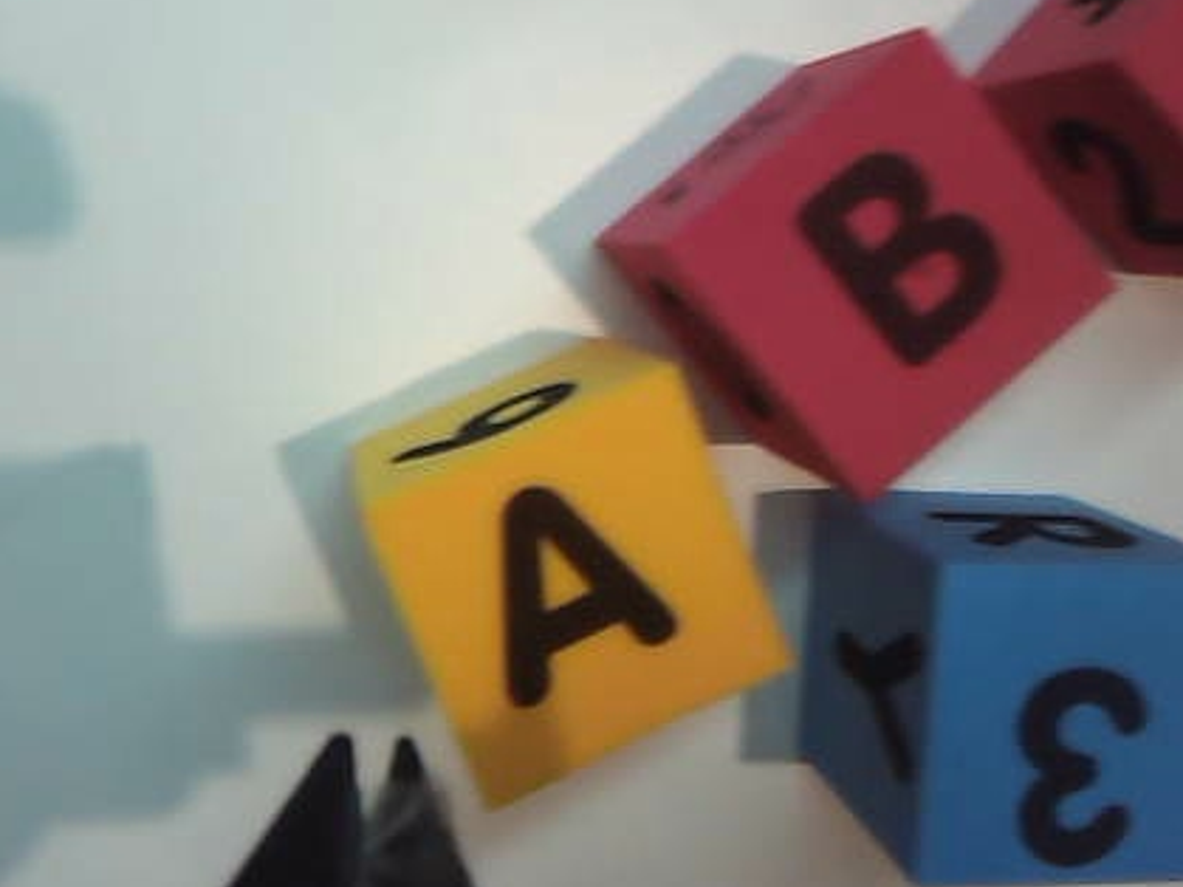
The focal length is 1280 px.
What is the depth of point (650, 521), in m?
0.185
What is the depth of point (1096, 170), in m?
0.223
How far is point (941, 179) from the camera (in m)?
0.189
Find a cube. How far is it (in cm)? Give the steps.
Position in the image: (554, 532)
Edges: (409, 632), (722, 494)
Size in pixels = sqrt((722 - 409)^2 + (632 - 494)^2) = 342 px
Physical size: about 4.9 cm
Depth = focal length * physical size / size in pixels = 1280 * 4.9 / 342 = 18.3 cm
